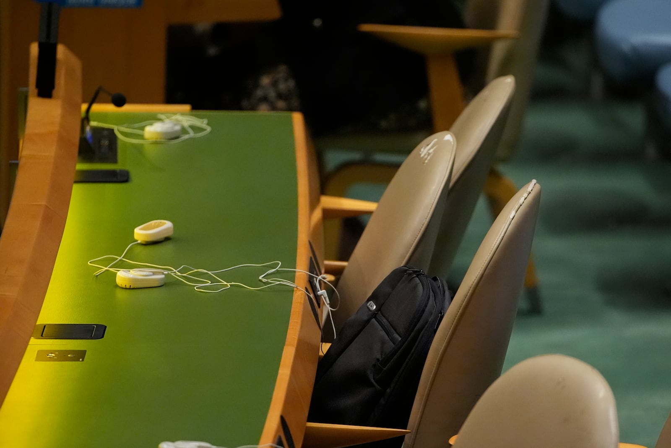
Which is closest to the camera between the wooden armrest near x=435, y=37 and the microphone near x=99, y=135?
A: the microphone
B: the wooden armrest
A

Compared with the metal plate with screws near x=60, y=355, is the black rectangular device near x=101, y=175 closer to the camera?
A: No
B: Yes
A

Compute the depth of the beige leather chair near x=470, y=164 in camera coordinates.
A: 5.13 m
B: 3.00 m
B

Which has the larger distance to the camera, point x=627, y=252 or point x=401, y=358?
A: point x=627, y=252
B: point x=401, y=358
A

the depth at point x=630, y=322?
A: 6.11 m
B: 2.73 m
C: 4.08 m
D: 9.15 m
C

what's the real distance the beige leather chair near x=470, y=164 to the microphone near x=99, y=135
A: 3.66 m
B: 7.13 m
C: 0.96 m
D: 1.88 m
C

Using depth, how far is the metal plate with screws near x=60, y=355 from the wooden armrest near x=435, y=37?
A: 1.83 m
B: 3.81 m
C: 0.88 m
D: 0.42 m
A

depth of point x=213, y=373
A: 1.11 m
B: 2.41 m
B

